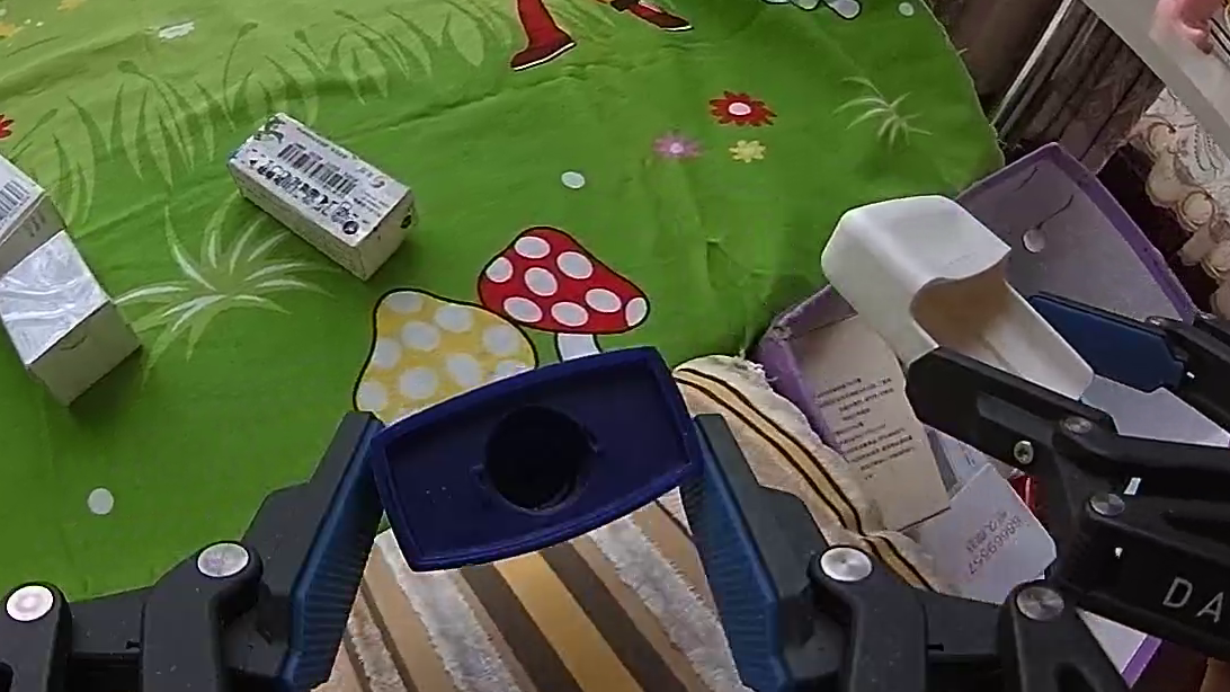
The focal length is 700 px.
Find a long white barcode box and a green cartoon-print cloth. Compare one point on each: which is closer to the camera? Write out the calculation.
Long white barcode box: pixel (320, 193), depth ≈ 24.8 cm
Green cartoon-print cloth: pixel (317, 28), depth ≈ 34.7 cm
Compare the depths: 24.8 < 34.7
Closer: long white barcode box
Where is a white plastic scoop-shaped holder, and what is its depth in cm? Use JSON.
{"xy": [920, 269], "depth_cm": 15.3}
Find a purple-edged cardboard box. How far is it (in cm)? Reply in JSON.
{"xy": [1061, 221], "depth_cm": 37.5}
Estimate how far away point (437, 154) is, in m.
0.30
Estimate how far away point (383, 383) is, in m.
0.23
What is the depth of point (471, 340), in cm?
24.7
